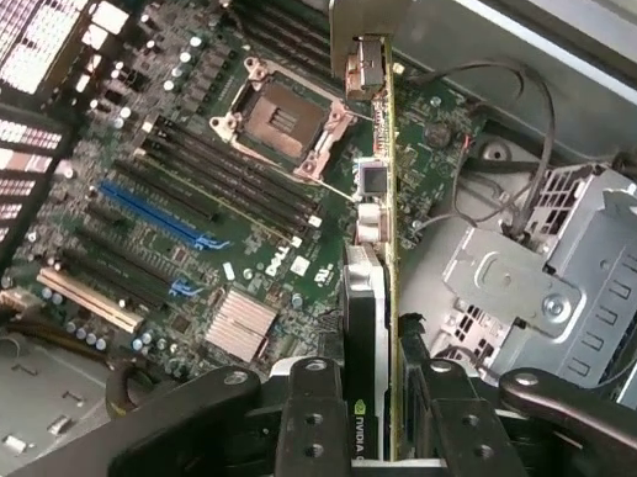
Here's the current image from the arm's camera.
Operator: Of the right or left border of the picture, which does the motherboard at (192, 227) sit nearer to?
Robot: left
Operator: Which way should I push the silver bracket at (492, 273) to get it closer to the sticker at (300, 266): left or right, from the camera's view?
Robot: left
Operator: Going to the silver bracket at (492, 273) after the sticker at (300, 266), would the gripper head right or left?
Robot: right
